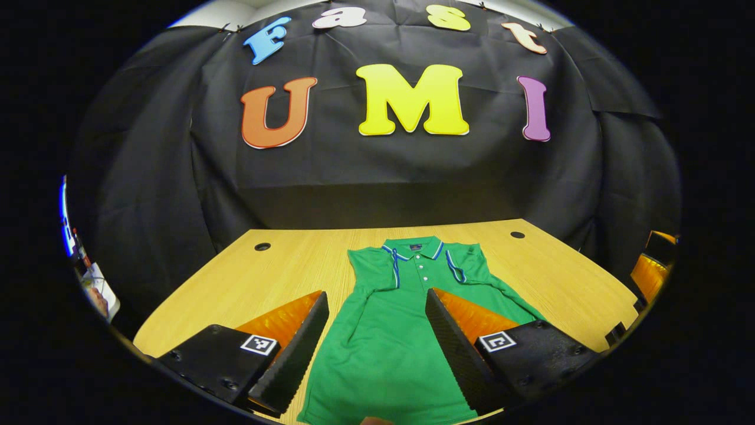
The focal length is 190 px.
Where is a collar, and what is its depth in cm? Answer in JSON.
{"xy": [431, 244], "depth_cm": 53.0}
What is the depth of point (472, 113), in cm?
49.5
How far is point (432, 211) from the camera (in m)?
0.633
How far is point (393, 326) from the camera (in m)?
0.268
